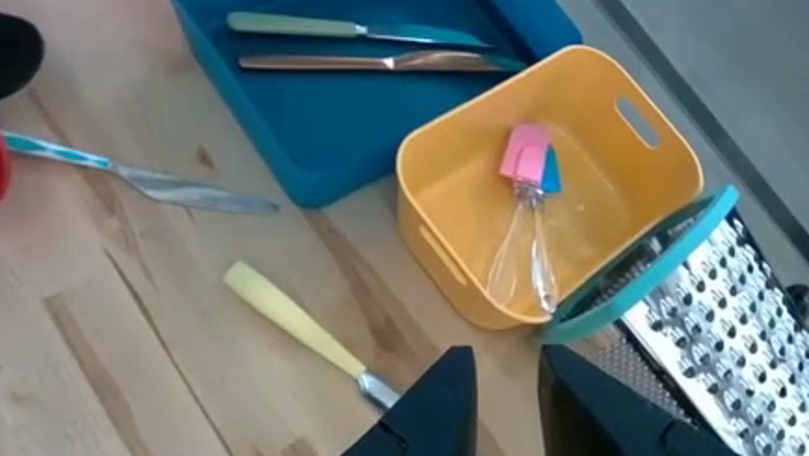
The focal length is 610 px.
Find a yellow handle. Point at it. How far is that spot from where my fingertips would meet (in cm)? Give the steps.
Where the fingertips would meet: pixel (521, 375), depth: about 10.9 cm
Yellow handle: pixel (248, 283), depth: about 38.6 cm
Forward = object depth - fingertip depth = 38.6 - 10.9 = 27.7 cm
Right of the fingertips: about -14.8 cm
Down from the fingertips: about -1.1 cm
Distance = sqrt(forward^2 + right^2 + down^2) = sqrt(27.7^2 + (-14.8)^2 + (-1.1)^2) = 31.4 cm
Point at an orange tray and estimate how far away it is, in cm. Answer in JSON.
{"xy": [633, 177], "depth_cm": 48.0}
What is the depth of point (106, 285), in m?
0.373
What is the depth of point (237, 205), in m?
0.414
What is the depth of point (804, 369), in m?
0.384
